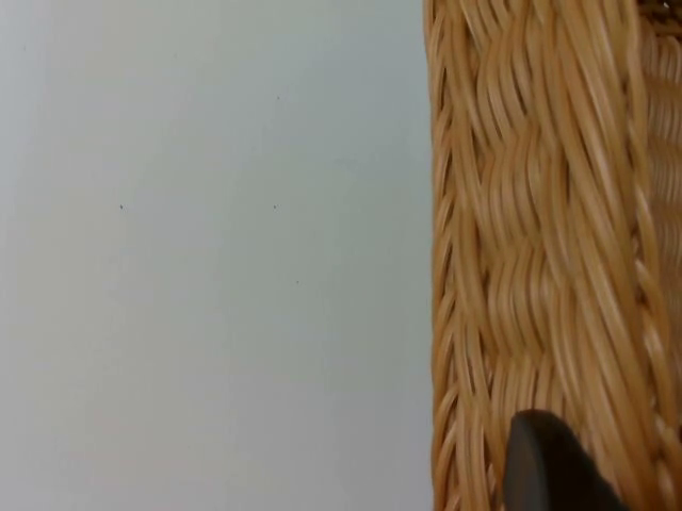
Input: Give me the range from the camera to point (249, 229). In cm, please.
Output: 26.6 cm
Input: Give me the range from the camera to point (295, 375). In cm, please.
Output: 26.5 cm
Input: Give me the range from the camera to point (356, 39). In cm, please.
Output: 30.9 cm
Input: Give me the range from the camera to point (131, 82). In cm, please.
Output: 25.4 cm
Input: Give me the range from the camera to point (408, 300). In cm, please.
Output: 29.8 cm
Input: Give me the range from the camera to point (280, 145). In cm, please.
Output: 28.0 cm
